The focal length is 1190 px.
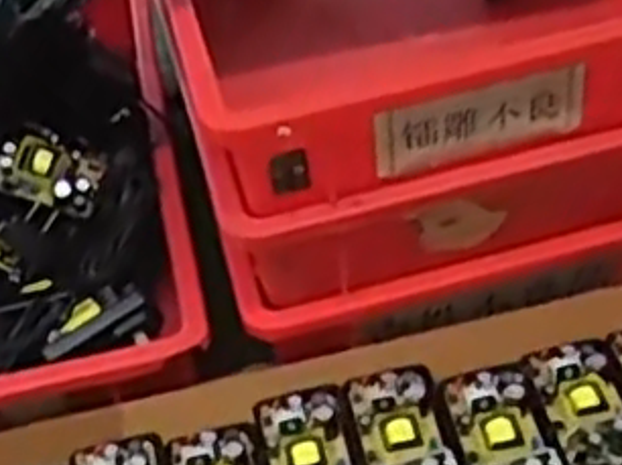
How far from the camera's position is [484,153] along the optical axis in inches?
24.45

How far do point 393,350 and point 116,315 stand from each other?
160 millimetres

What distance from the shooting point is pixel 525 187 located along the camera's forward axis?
649 mm

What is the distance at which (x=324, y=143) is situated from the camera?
0.608 m

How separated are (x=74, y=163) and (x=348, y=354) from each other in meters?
0.217

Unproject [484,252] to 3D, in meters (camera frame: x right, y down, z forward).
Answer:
(0.101, 0.012, 0.687)

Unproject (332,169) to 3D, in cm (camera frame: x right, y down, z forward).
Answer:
(1.1, -3.3, 61.9)

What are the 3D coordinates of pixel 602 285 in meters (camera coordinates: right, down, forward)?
(0.174, 0.032, 0.706)

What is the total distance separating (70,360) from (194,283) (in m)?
0.081

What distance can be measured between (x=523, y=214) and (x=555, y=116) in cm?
6.5

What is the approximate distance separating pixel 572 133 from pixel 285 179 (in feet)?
0.524

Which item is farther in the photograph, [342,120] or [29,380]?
[29,380]

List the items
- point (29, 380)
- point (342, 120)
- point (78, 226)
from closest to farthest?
point (342, 120) → point (29, 380) → point (78, 226)

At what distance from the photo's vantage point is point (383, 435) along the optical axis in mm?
604

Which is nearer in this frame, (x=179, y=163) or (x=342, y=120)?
(x=342, y=120)

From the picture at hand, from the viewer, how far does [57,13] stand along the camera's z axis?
0.828 meters

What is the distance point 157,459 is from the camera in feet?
2.009

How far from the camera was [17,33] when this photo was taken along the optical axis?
32.17 inches

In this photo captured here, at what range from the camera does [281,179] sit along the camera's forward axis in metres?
0.617

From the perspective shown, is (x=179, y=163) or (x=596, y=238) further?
(x=179, y=163)

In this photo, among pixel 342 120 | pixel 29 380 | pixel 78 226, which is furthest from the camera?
pixel 78 226

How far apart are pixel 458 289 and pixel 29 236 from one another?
0.866ft

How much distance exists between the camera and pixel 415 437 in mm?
597
